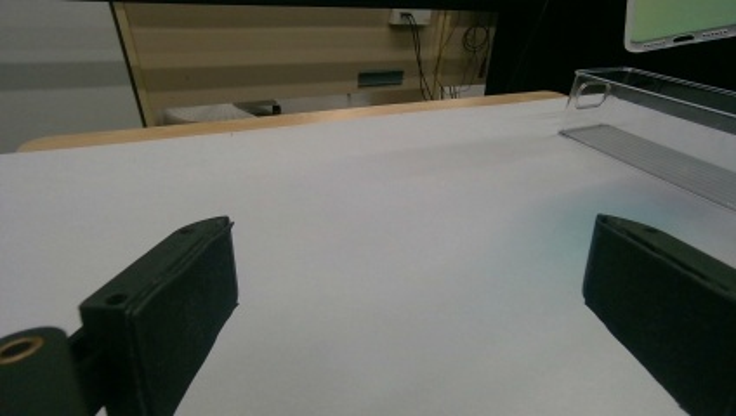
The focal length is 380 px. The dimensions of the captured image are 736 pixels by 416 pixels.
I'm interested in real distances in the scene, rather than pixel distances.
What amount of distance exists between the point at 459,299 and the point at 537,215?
0.404ft

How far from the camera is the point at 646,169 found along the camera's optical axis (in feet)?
1.22

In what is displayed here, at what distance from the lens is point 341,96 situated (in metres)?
1.55

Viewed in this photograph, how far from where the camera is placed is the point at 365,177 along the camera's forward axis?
332 mm

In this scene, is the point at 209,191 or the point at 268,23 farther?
the point at 268,23

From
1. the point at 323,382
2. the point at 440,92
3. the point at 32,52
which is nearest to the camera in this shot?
the point at 323,382

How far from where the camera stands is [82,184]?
0.29 meters

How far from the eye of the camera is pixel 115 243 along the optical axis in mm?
236

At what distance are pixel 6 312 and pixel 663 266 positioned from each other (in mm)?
267

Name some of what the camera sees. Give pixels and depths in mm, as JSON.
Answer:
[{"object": "phone", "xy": [681, 21], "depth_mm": 259}]

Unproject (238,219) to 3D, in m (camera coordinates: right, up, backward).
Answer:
(-0.092, -0.008, -0.267)

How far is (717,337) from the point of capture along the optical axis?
6.4 centimetres

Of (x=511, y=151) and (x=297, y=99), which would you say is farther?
(x=297, y=99)

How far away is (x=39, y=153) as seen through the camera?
330mm

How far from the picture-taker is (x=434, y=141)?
0.41m

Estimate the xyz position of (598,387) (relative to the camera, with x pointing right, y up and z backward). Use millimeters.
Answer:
(105, -82, -171)

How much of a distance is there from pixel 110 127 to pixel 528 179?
1352 millimetres

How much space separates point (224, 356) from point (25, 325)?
3.94 inches
